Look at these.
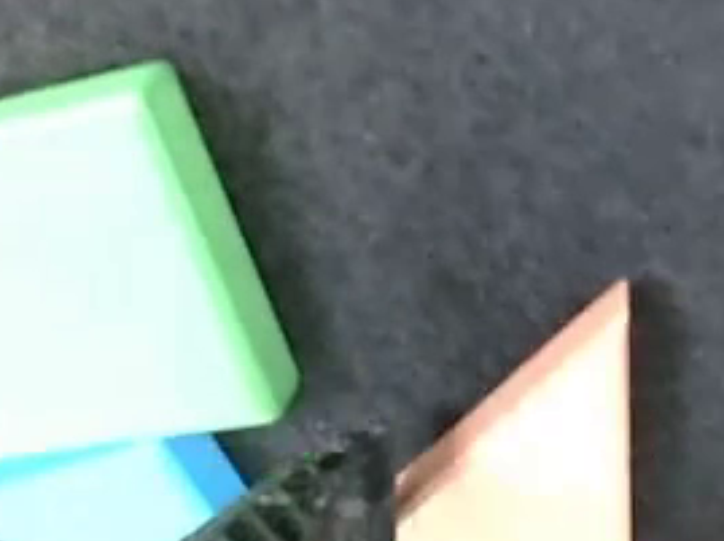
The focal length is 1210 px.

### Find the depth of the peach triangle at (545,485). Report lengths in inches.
4.6

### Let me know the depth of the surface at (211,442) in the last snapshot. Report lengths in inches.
5.2

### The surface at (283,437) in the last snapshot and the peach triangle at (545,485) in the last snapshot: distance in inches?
1.2

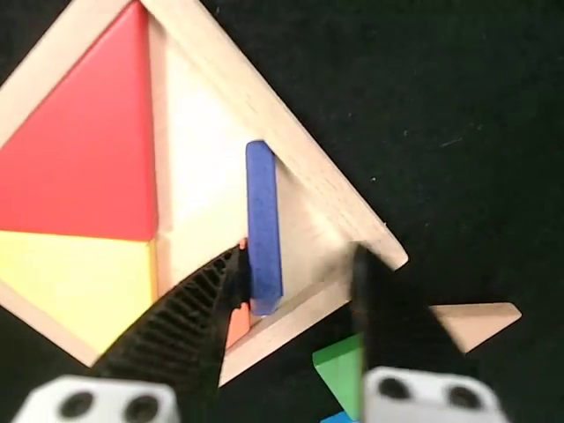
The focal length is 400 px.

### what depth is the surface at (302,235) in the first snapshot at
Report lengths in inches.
4.7

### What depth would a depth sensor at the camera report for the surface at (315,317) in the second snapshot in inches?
5.7

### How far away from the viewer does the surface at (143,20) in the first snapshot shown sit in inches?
4.4

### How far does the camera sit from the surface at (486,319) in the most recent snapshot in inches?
5.7

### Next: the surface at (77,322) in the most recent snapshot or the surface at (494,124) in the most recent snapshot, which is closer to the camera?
surface at (494,124) in the most recent snapshot

